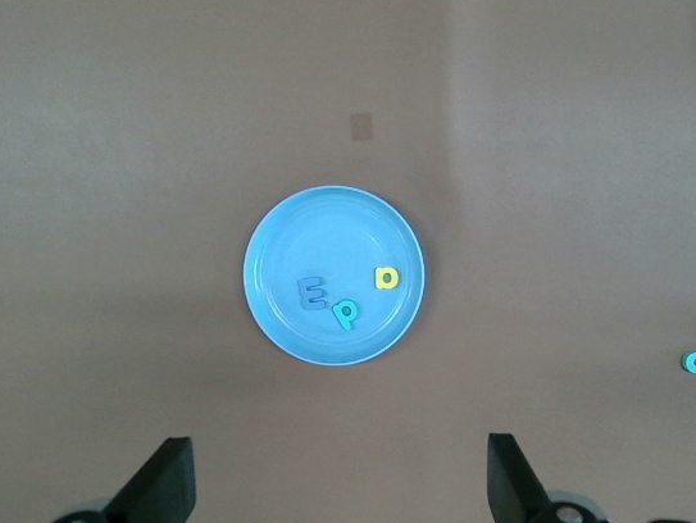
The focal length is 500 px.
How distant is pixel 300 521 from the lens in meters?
0.597

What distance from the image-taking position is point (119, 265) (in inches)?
22.94

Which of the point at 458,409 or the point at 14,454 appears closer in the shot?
the point at 458,409

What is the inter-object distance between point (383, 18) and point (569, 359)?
43.4cm

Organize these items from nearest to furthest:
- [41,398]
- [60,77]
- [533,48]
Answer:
[533,48], [60,77], [41,398]

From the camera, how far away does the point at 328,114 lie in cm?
54.9

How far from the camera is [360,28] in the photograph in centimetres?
53.7

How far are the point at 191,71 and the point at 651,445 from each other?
0.677 meters

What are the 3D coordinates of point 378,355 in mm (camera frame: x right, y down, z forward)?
(36, 108, 571)

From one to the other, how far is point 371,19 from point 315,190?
0.643 ft

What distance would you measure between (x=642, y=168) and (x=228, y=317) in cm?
49.5

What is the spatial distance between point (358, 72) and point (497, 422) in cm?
42.7

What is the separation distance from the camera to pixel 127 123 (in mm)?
566

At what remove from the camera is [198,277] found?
57.7 cm

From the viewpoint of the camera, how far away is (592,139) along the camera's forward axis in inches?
20.89

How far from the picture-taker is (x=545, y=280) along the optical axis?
54.9cm

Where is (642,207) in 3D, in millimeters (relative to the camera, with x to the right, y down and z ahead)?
(329, -61, 534)

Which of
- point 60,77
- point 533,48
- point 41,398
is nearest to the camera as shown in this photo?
point 533,48

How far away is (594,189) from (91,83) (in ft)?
1.878

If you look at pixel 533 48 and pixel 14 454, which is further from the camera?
pixel 14 454

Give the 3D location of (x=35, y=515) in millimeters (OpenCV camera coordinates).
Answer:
(-377, 307, 620)

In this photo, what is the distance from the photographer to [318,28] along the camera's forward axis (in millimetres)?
541
